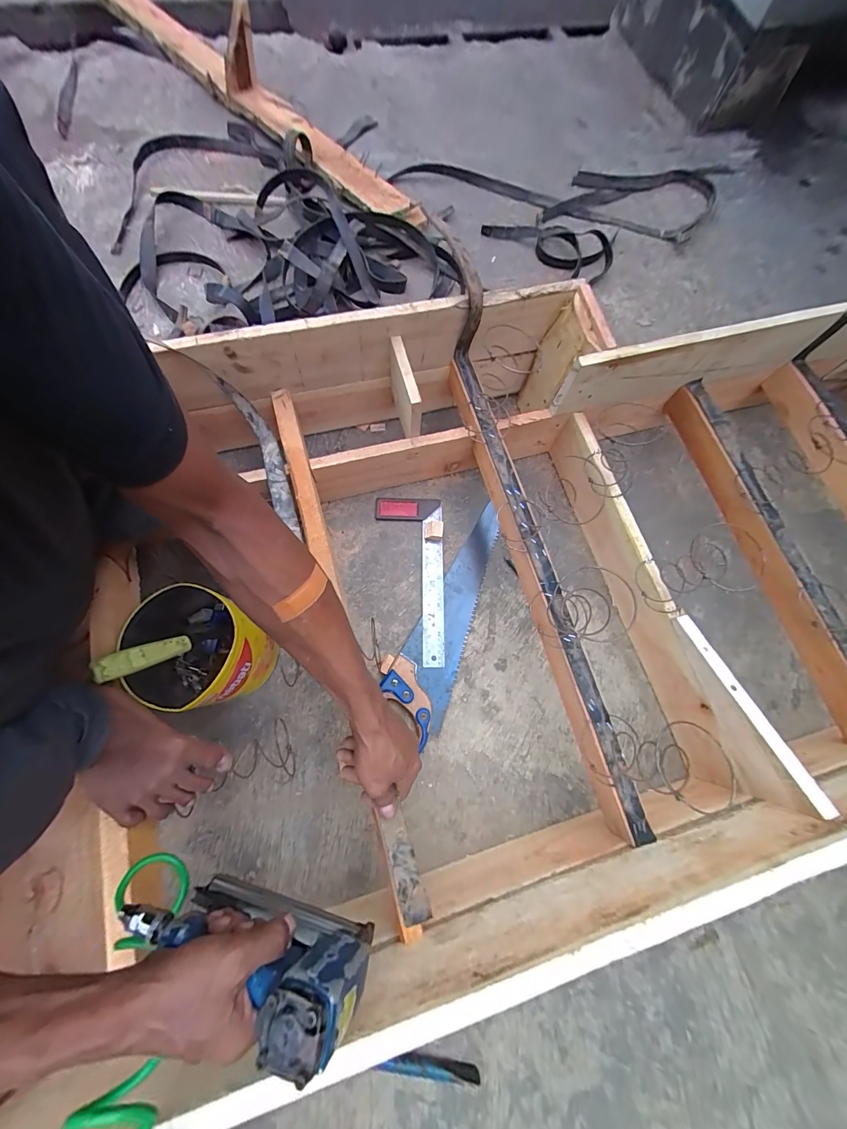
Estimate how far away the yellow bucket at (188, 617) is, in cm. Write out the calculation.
Edges: (118, 649), (278, 649)
True size ≈ 23.2 cm
Size in pixels = 278 − 118 = 160 px
Focal length ≈ 380 px
Distance from the camera = focal length × true size ÷ size in pixels = 380 × 23.2 ÷ 160 = 55.1 cm
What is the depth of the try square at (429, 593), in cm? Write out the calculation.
Edges: (416, 499), (420, 666)
True size ≈ 29.5 cm
Size in pixels = √((420 − 416)² + (666 − 499)²) = 167 px
Distance from the camera = focal length × true size ÷ size in pixels = 380 × 29.5 ÷ 167 = 67.1 cm
